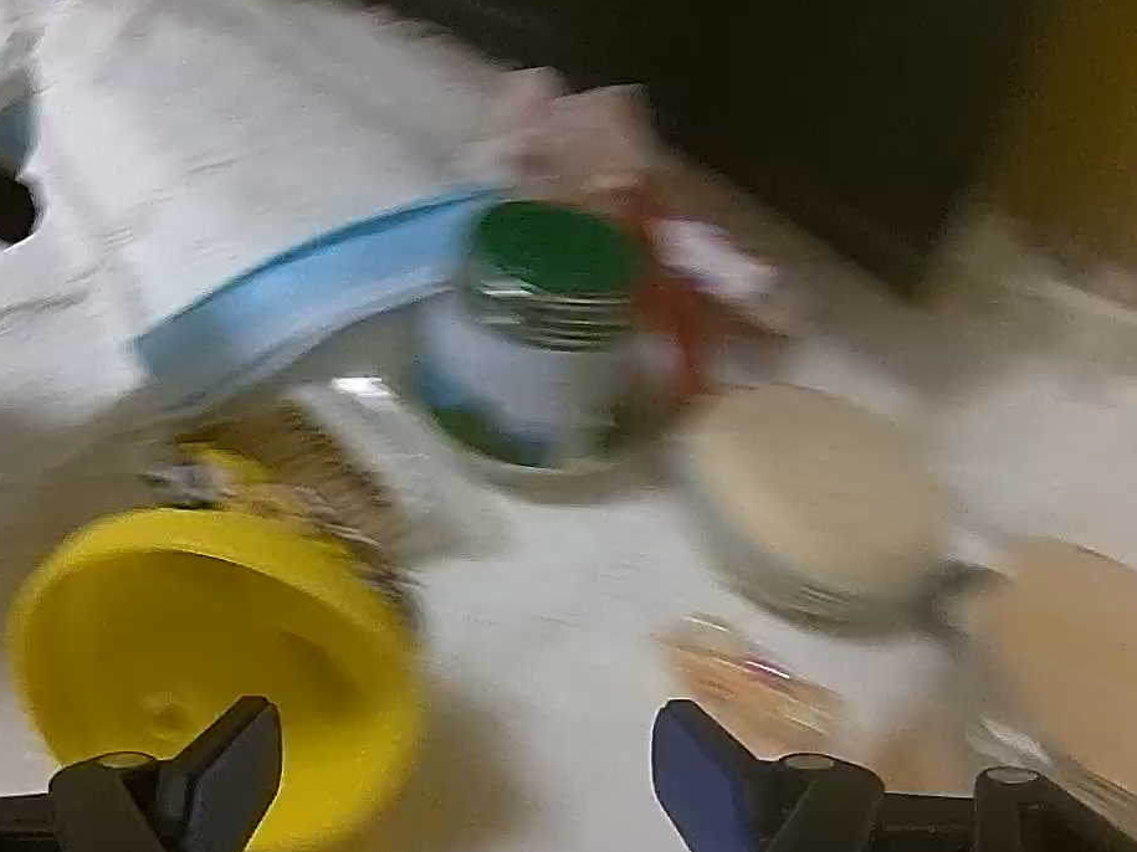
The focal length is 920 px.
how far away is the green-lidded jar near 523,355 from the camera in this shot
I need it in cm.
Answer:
28.4
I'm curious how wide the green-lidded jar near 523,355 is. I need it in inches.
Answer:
2.7
